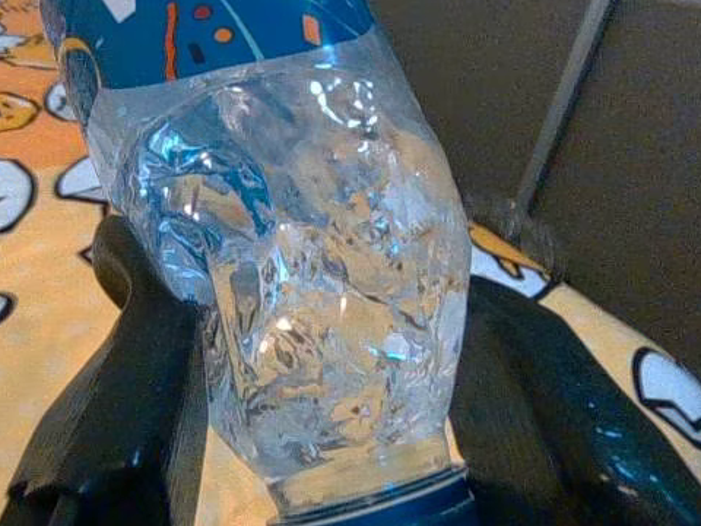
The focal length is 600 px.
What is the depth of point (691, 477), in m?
0.060
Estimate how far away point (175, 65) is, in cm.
9.5
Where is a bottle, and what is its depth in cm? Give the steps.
Position in the image: (267, 154)
Edges: (159, 269), (436, 141)
Size in pixels = sqrt((436 - 159)^2 + (269 - 141)^2) = 305 px
Physical size: about 5.1 cm
Depth = focal length * physical size / size in pixels = 600 * 5.1 / 305 = 10.0 cm
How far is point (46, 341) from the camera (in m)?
0.316
